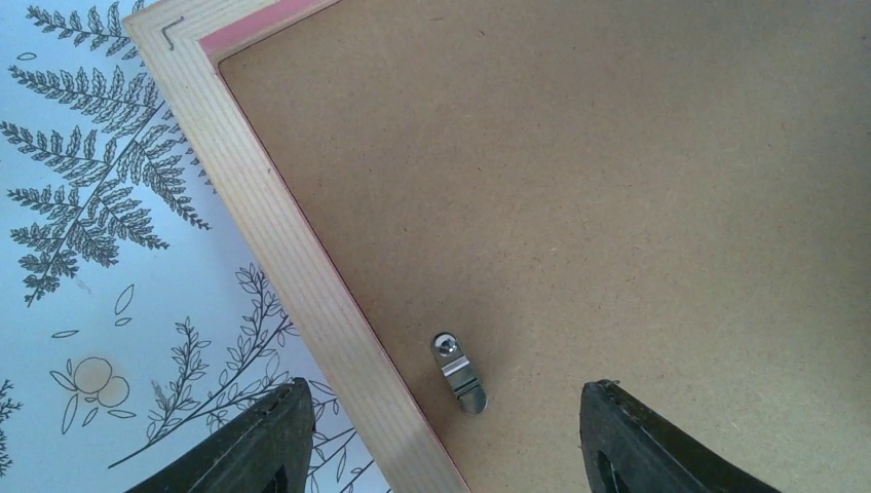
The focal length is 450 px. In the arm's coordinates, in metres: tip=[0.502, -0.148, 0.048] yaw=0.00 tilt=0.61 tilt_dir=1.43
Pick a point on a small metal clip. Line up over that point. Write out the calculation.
Small metal clip: at (458, 372)
Where the gripper would land: (436, 385)
Gap right in the picture ≈ 0.006 m
Gap up in the picture ≈ 0.004 m
Picture right, in the arm's axes = (cos(yaw), sin(yaw)) = (cos(0.00), sin(0.00)) = (1.000, 0.000)
Picture up, in the arm's axes = (-sin(yaw), cos(yaw)) = (0.000, 1.000)
Move = gap right · picture right + gap up · picture up = 0.006 · (1.000, 0.000) + 0.004 · (0.000, 1.000) = (0.006, 0.004) m
Goal = tip + move = (0.502, -0.148) + (0.006, 0.004) = (0.508, -0.144) m
Distance to move = √(0.006² + 0.004²) = 0.007 m
Lined up before moving (within 0.02 m)? 0.007 < 0.02, so yes
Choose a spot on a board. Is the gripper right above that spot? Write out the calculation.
Board: at (572, 169)
Where the gripper would land: (436, 385)
Gap right in the picture ≈ 0.044 m
Gap up in the picture ≈ 0.064 m
Picture right, in the arm's axes = (cos(yaw), sin(yaw)) = (cos(0.00), sin(0.00)) = (1.000, 0.000)
Picture up, in the arm's axes = (-sin(yaw), cos(yaw)) = (0.000, 1.000)
Move = gap right · picture right + gap up · picture up = 0.044 · (1.000, 0.000) + 0.064 · (0.000, 1.000) = (0.044, 0.064) m
Goal = tip + move = (0.502, -0.148) + (0.044, 0.064) = (0.546, -0.084) m
Distance to move = √(0.044² + 0.064²) = 0.078 m
Lined up (within 0.02 m)? 0.078 ≥ 0.02, so no
